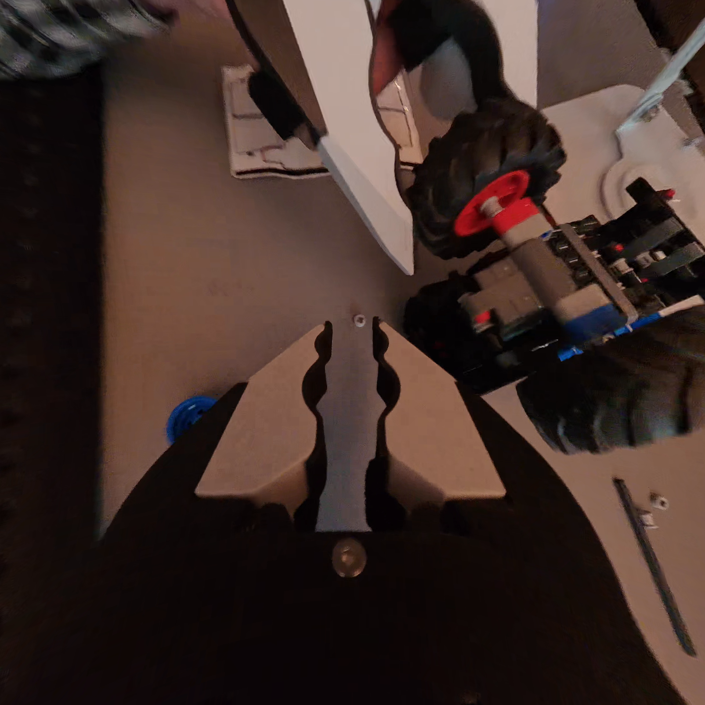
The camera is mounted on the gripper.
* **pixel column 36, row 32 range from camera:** 17.0 centimeters
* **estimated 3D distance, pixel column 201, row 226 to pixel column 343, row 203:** 9.9 centimeters
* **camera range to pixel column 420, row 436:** 7.6 centimeters
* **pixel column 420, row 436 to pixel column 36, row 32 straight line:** 30.1 centimeters
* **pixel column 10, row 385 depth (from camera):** 14.5 centimeters
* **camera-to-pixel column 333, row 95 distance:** 9.8 centimeters
